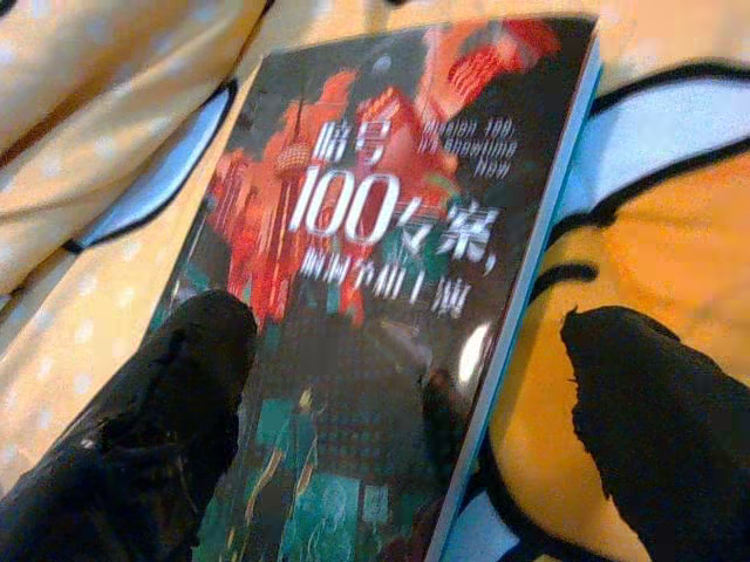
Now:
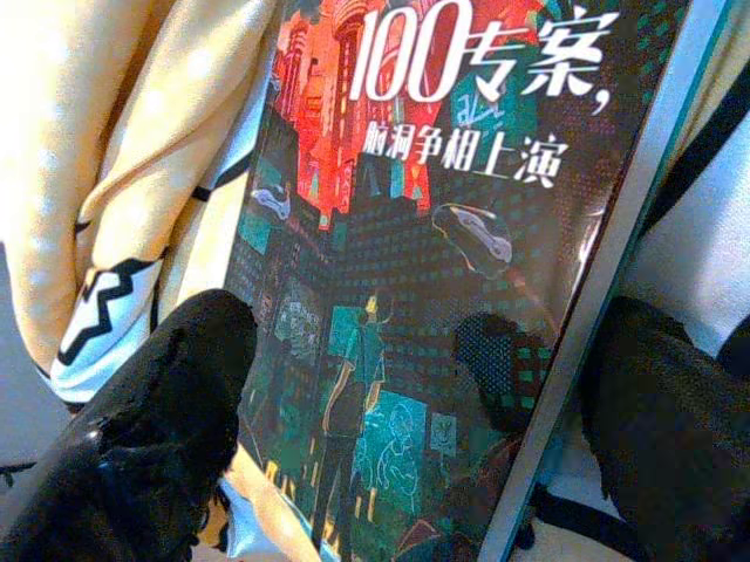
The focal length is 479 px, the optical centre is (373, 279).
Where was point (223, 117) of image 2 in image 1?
[112, 191]
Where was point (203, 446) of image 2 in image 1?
on the gripper
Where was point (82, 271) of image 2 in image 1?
out of view
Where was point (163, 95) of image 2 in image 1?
[62, 162]
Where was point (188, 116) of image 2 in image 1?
[80, 184]
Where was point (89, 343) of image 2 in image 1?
out of view
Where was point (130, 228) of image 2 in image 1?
out of view
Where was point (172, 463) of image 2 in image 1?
on the gripper
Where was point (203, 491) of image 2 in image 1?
on the gripper
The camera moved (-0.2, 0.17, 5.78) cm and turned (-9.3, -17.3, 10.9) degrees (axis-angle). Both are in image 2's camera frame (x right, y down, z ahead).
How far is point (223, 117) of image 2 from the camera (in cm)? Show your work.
Match in image 1: (112, 191)
Lens distortion: small
Corrected for the turn = (112, 191) rotated by (9.3, 17.3, -10.9) degrees = (254, 157)
Parallax in y = 157 - 117 = 40 px
Pixels from centre = 157 - 279 = -122 px
Depth = (focal length · move down - pixels from centre · move ahead) / parallax = (479 · 0.17 - (-122) · 5.78) / 40 = (81.43 - (-705.16)) / 40 = 786.59 / 40 = 19.7 cm
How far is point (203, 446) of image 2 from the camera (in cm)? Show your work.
Match in image 1: it moves with the camera, so can't triangulate
Estimated depth ≈ 6.9 cm
